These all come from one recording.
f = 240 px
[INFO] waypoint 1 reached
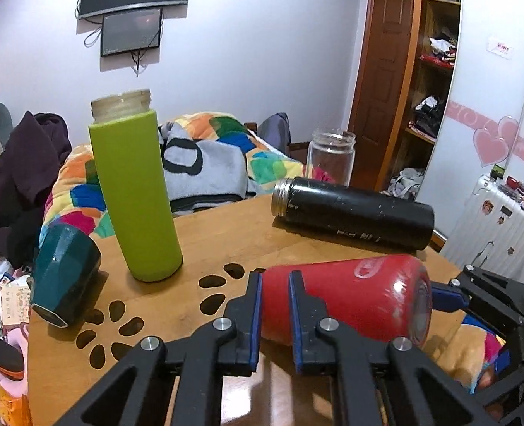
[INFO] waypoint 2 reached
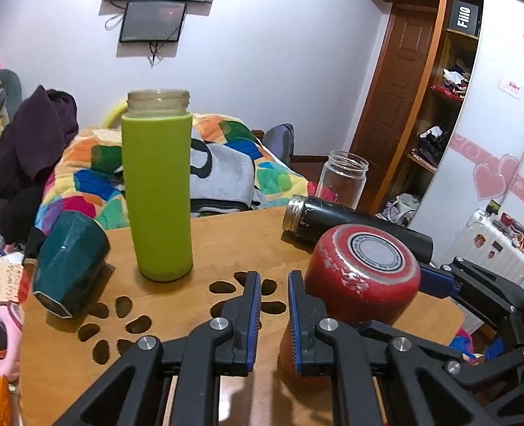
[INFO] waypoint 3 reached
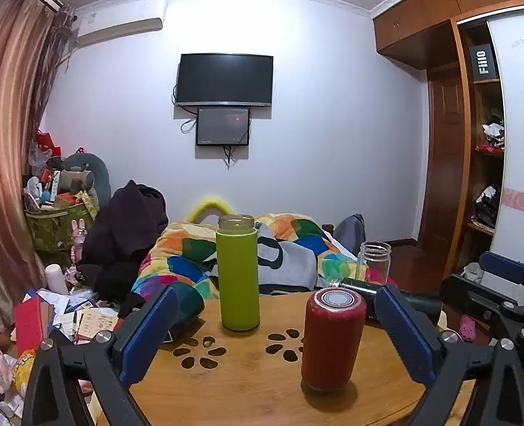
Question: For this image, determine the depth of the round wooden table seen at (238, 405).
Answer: 20.2 centimeters

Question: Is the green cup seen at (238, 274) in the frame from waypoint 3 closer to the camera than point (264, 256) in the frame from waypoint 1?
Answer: no

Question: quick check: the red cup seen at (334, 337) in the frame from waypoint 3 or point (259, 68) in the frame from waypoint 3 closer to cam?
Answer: the red cup seen at (334, 337) in the frame from waypoint 3

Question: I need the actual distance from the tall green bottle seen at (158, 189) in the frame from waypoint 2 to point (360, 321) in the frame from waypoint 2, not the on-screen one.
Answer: 17.1 centimeters

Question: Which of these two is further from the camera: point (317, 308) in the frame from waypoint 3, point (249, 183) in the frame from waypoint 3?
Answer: point (249, 183) in the frame from waypoint 3

